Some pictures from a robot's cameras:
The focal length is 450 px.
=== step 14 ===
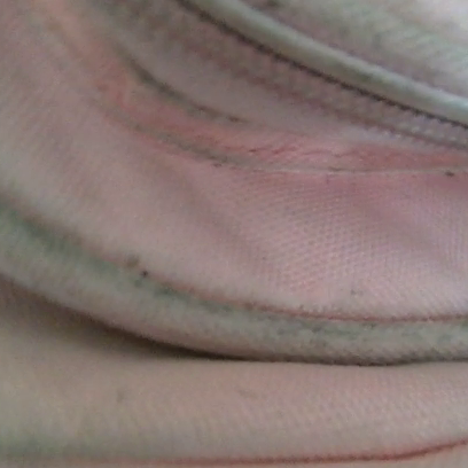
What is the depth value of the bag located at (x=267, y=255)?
The range from the camera to the bag located at (x=267, y=255) is 11.5 centimeters.
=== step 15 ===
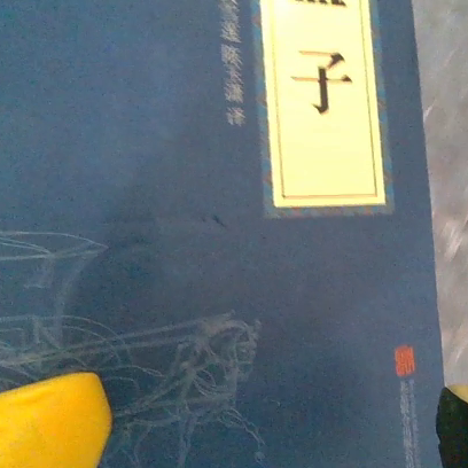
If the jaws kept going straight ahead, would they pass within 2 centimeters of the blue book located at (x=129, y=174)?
No
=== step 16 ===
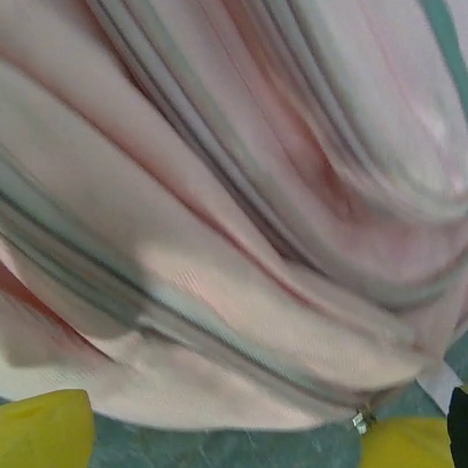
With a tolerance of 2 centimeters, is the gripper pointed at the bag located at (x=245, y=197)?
No
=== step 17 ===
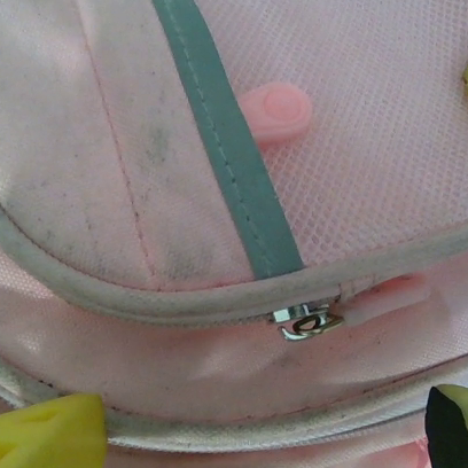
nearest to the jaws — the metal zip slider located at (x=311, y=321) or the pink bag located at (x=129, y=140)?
Of the metal zip slider located at (x=311, y=321) and the pink bag located at (x=129, y=140), the manipulator's fingertips sit nearer to the metal zip slider.
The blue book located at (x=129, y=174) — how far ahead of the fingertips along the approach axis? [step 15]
The forward offset of the blue book located at (x=129, y=174) from the gripper's fingertips along the gripper's pointing direction is 3.1 centimeters.
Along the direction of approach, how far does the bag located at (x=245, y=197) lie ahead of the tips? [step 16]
The approach depth from the fingertips to the bag located at (x=245, y=197) is about 4.7 centimeters.
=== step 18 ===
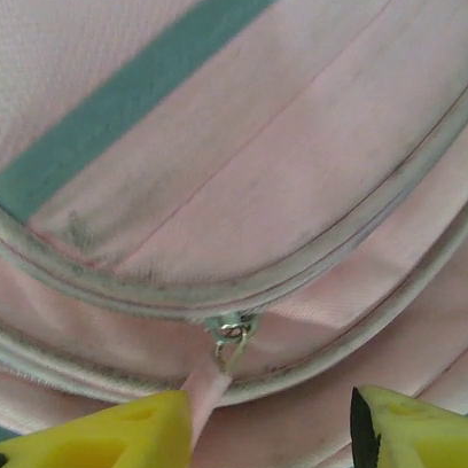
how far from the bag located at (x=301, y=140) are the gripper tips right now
The gap from the gripper tips to the bag located at (x=301, y=140) is around 6.2 centimeters.
